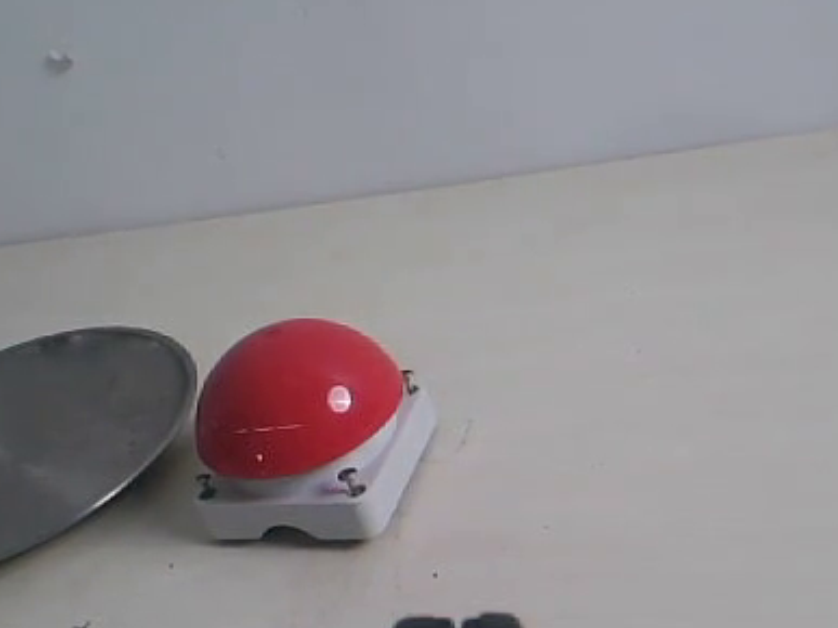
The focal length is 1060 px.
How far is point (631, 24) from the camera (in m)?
0.642
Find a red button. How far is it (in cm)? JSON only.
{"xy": [308, 386], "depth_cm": 43.8}
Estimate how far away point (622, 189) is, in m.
0.662
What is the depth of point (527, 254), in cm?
62.3
